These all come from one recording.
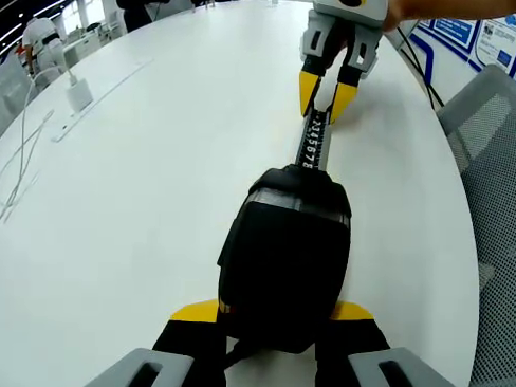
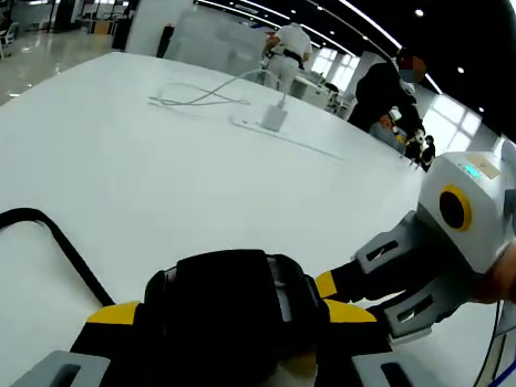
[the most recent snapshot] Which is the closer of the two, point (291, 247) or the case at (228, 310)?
The case at (228, 310) is closer to the camera.

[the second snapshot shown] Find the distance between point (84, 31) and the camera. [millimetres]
Roughly 3145 millimeters from the viewpoint.

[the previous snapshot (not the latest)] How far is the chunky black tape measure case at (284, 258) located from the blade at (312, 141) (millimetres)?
They're about 163 millimeters apart.

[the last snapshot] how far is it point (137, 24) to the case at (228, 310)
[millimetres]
My estimate is 4251 millimeters.

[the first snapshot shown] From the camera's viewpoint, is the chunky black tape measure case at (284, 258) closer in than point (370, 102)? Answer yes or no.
yes

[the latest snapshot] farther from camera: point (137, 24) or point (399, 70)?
My answer is point (137, 24).

